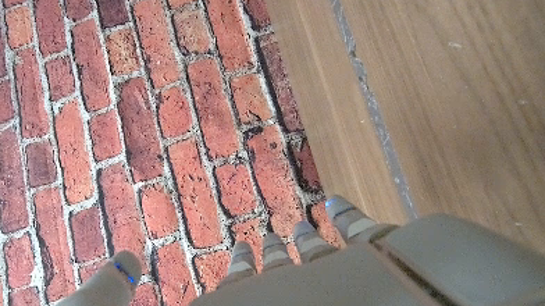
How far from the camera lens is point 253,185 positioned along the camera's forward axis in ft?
1.736

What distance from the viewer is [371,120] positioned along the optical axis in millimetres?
290

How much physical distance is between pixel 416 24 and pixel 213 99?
16.10 inches

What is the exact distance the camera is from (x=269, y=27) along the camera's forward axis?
606 mm

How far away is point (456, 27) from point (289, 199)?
14.96 inches

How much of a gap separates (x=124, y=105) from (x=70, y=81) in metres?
0.128

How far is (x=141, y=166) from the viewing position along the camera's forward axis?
0.525 metres

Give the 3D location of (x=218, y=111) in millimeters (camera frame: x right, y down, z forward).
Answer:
(-99, -67, 559)

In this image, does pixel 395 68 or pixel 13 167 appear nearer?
pixel 395 68

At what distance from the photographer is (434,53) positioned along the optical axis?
0.634 ft

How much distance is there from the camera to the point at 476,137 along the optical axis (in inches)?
7.02

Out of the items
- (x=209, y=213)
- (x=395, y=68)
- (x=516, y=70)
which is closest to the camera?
(x=516, y=70)

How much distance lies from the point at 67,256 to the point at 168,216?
0.643 feet

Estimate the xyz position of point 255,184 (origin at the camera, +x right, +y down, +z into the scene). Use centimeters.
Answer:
(-3.2, 5.0, 53.0)

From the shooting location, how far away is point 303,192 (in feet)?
1.745

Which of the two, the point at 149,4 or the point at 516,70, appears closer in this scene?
the point at 516,70

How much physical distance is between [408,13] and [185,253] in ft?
1.407

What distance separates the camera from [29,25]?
0.596m

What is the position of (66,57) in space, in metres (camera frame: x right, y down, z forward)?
(-0.414, -0.178, 0.577)

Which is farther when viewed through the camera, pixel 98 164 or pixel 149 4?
pixel 149 4

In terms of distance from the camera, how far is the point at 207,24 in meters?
0.605

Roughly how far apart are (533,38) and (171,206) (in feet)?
1.558

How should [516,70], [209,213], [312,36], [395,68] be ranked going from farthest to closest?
[209,213]
[312,36]
[395,68]
[516,70]
